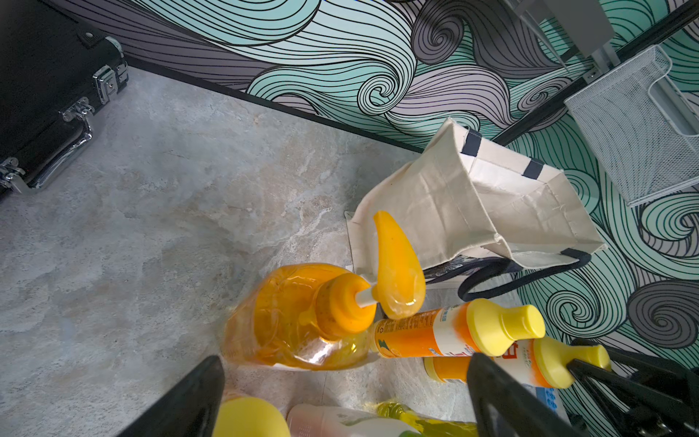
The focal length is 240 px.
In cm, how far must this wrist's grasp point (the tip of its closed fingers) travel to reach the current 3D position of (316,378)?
28.7

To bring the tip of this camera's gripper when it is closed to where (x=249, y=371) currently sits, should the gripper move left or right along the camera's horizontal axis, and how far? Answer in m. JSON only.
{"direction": "left", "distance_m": 0.117}

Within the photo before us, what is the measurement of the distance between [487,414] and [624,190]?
0.74 metres

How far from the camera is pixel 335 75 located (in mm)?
504

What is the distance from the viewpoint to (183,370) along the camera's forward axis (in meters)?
0.27

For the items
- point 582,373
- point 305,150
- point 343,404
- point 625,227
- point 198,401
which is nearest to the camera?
point 198,401

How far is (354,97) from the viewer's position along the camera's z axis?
1.840 ft

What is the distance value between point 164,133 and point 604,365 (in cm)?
61.3

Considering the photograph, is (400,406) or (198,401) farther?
(400,406)

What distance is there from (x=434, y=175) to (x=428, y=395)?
1.154ft

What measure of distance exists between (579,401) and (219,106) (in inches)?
40.94

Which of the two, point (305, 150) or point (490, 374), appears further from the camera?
point (305, 150)

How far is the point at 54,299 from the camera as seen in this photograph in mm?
241

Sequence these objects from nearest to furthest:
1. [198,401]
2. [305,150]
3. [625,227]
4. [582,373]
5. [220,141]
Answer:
[198,401] → [582,373] → [220,141] → [305,150] → [625,227]

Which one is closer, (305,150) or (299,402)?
(299,402)

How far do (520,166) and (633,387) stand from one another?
0.29 metres

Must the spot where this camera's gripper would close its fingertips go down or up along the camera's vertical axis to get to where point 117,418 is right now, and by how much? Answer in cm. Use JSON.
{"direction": "down", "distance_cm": 12.3}

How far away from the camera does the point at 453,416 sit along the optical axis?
1.402 ft

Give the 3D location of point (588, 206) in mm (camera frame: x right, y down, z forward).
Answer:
(631, -41, 632)

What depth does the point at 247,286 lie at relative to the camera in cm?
33.6

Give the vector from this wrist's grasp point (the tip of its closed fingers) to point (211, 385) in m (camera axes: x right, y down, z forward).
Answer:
(-0.047, 0.003, -0.010)

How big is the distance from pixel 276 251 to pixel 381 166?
0.34 m

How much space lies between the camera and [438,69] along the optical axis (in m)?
0.54

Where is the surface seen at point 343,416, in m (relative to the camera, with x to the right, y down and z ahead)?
(-0.002, 0.180, 0.243)

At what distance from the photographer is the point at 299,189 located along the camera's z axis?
44.4 cm

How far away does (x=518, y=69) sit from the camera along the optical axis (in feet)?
1.92

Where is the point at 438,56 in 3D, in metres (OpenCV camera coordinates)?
(0.197, -0.329, 0.515)
